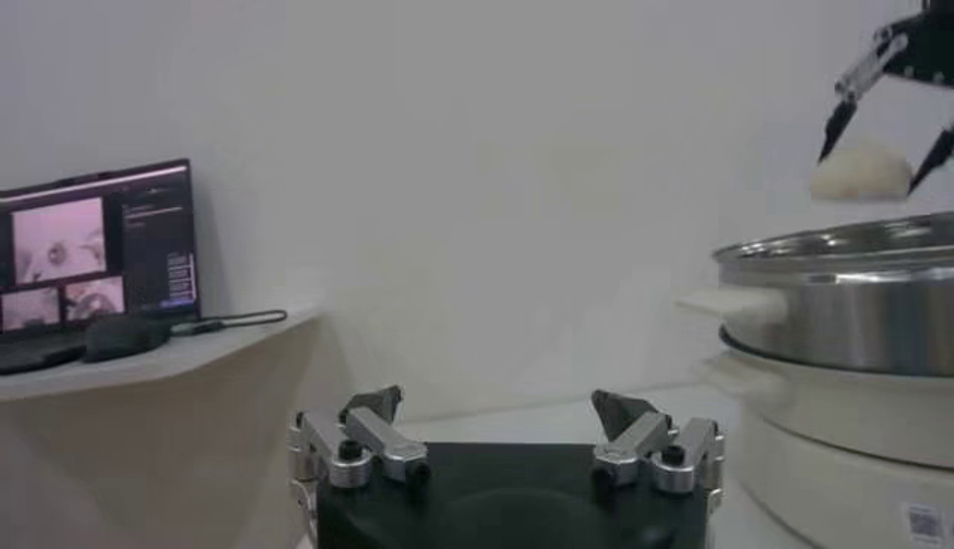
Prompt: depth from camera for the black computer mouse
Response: 48.9 cm

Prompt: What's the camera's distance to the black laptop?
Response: 76.3 cm

